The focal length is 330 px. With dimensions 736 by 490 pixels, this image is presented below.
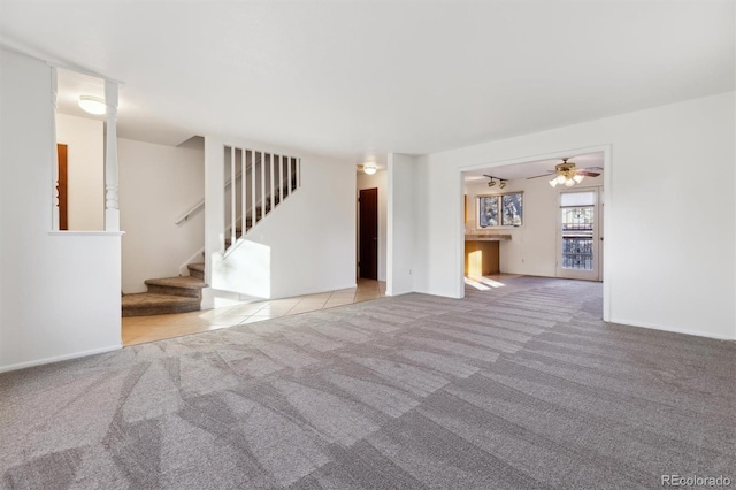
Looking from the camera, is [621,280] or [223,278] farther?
[223,278]

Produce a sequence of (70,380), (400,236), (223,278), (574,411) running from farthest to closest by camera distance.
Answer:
(400,236)
(223,278)
(70,380)
(574,411)

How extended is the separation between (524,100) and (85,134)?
5414mm

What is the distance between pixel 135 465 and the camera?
150 cm

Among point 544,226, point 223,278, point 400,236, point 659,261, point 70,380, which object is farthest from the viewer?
point 544,226

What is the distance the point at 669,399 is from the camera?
2.10 meters

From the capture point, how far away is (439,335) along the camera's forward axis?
347cm

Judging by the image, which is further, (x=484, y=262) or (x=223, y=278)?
(x=484, y=262)

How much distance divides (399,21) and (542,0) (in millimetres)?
866

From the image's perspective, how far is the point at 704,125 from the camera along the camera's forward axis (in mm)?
3424

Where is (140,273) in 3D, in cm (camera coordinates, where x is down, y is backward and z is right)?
(44, -511, -353)

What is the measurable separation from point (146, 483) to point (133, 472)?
0.41 feet

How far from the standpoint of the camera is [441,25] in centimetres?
223

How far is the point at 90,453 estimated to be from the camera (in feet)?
5.19

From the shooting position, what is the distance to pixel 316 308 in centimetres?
479

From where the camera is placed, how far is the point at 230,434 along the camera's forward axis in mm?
1734

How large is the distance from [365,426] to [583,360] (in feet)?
6.75

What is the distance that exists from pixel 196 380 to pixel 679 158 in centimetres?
514

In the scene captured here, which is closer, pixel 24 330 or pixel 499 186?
pixel 24 330

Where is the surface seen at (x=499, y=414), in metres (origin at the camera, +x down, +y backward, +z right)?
(0.99, -1.93, 0.77)

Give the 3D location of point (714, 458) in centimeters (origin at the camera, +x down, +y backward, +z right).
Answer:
(101, -155, 164)

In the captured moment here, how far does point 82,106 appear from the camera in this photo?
137 inches

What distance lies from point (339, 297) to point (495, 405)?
3.87m
